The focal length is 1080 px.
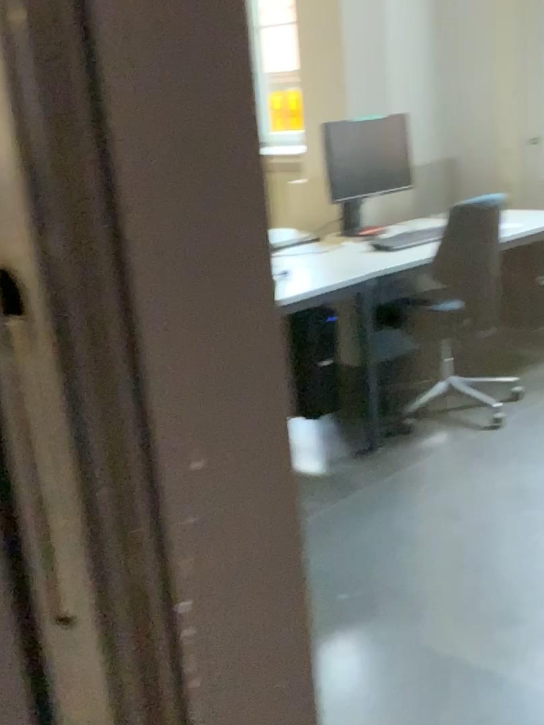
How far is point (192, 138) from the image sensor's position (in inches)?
11.6

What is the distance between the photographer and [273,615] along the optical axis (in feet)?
1.13

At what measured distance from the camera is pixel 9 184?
0.30 meters

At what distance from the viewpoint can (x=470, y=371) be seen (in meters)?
2.51

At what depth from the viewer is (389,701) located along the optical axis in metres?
2.68

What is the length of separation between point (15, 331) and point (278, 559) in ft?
0.35

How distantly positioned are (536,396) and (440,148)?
0.60 metres

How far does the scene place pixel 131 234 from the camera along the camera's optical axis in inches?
11.3

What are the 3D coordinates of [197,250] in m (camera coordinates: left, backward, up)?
(0.02, -0.30, 0.03)

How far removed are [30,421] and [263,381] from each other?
70 millimetres

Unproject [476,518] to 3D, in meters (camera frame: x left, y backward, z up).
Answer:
(-0.50, -2.60, -0.38)

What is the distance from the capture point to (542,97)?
2214 millimetres

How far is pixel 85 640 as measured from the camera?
34cm

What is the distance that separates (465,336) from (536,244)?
0.95 ft

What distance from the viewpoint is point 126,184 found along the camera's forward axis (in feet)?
0.93

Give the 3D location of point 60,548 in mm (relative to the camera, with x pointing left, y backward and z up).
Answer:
(64, -334, -57)
